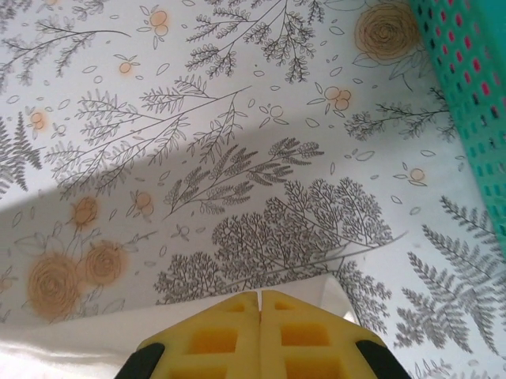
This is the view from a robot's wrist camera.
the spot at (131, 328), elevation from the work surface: 0cm
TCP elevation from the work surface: 10cm
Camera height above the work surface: 19cm
